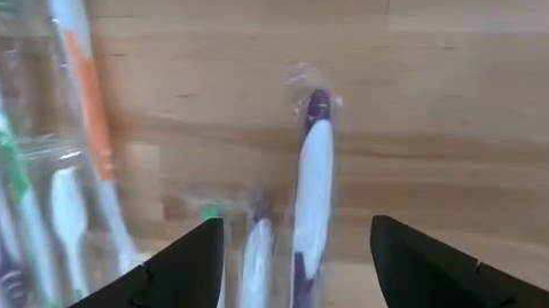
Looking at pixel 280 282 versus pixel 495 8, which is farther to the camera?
pixel 280 282

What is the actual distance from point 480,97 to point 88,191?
0.519 ft

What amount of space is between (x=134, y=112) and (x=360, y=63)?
9.1cm

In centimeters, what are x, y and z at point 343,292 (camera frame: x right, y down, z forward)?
(2.7, 5.6, 14.7)

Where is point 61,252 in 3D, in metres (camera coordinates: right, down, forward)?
(-0.102, 0.047, 0.172)

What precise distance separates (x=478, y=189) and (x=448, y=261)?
6.5cm

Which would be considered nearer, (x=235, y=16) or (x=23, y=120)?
(x=235, y=16)

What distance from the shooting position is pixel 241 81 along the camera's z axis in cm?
14.0

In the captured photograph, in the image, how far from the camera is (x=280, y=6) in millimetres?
132

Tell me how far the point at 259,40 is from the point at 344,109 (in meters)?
0.04

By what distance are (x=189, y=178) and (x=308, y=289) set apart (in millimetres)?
67

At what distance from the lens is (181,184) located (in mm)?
154

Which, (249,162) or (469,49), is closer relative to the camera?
(469,49)

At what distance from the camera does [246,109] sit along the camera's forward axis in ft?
0.46

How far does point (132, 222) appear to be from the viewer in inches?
6.37

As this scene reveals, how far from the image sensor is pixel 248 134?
143mm

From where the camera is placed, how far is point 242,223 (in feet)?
0.49

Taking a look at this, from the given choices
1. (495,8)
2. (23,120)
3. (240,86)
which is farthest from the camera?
(23,120)

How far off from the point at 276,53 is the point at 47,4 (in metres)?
0.10

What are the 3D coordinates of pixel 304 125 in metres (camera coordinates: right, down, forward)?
(0.011, -0.011, 0.138)

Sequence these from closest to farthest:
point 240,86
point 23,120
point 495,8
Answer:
1. point 495,8
2. point 240,86
3. point 23,120

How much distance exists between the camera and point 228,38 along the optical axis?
0.452ft

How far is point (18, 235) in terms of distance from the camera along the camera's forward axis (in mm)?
174
